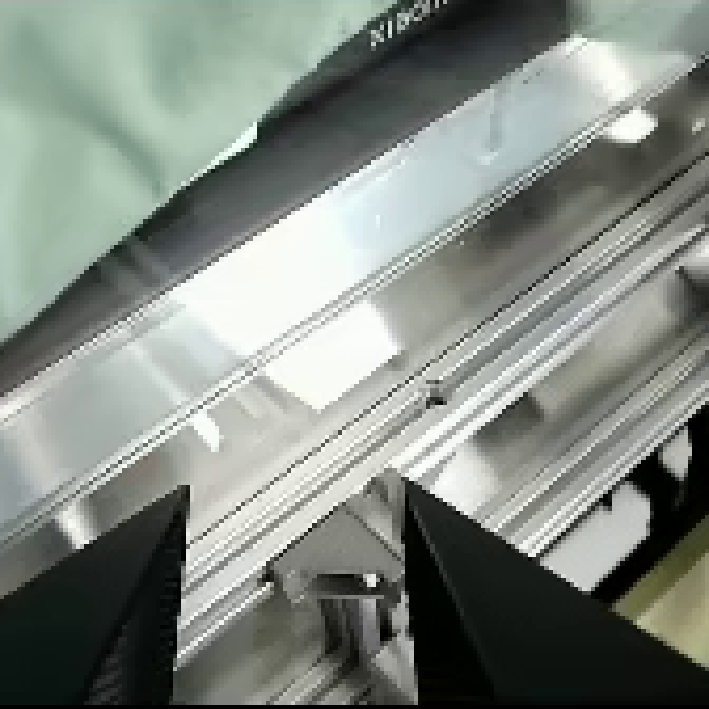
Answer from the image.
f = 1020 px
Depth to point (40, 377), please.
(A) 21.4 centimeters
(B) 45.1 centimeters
A

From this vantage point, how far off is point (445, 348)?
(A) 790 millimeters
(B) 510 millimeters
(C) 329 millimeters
C

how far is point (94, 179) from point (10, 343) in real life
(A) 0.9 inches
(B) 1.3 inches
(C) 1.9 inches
C

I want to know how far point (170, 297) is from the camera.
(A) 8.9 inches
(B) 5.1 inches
A

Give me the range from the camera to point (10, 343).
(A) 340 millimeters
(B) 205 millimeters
B

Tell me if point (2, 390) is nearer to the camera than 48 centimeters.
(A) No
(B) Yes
B

